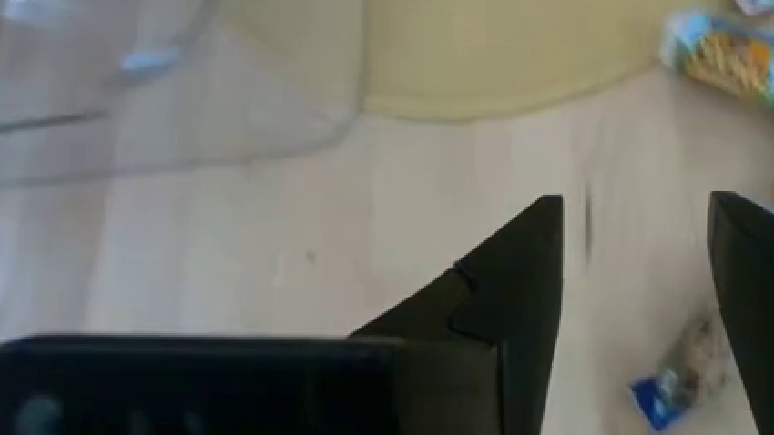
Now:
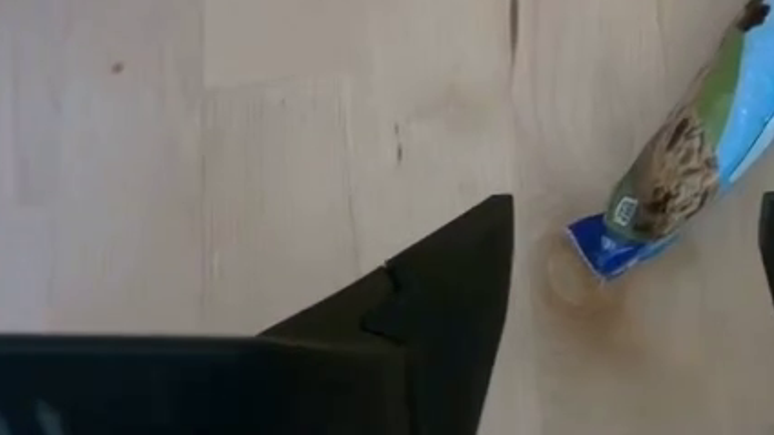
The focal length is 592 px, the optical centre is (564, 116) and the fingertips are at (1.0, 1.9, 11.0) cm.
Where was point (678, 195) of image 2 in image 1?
[704, 375]
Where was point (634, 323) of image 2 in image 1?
out of view
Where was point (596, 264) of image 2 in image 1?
[650, 418]
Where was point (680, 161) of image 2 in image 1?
[705, 352]
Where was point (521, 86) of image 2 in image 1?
[595, 279]
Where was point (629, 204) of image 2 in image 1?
[671, 377]
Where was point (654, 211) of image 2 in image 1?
[688, 387]
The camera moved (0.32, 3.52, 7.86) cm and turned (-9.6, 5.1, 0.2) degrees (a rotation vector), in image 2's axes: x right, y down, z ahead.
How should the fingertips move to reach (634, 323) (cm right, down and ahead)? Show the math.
Match in image 1: out of view, so can't triangulate
Depth by eye ~ 16.2 cm
Right of the camera = (x - centre x) * depth / focal length = (634 - 564) * 16.2 / 592 = 1.9 cm
Down from the camera = (y - centre y) * depth / focal length = (323 - 116) * 16.2 / 592 = 5.7 cm
From the fingertips = (right, down, depth) - fingertips = (1.9, 5.7, 16.2) - (1.0, 1.9, 11.0) = (0.9, 3.8, 5.2) cm
Between the fingers? no
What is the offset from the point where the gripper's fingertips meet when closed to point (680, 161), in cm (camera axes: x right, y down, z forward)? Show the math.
Match in image 1: (705, 352)
Lens distortion: small
Without the rotation = (705, 352) rotated by (9.6, -5.1, -0.2) degrees = (645, 240)
Parallax in y = 240 - 161 = 79 px
Pixels from centre = 240 - 116 = 124 px
Depth = (focal length * move down - pixels from centre * move ahead) / parallax = (592 * 3.52 - 124 * 7.86) / 79 = (2083.84 - 974.64) / 79 = 1109.2 / 79 = 14.0 cm
Right of the camera = (x - centre x) * depth / focal length = (680 - 564) * 14.0 / 592 = 2.7 cm
Down from the camera = (y - centre y) * depth / focal length = (161 - 116) * 14.0 / 592 = 1.1 cm
From the fingertips = (right, down, depth) - fingertips = (2.7, 1.1, 14.0) - (1.0, 1.9, 11.0) = (1.7, -0.8, 3.0) cm
Between the fingers? no
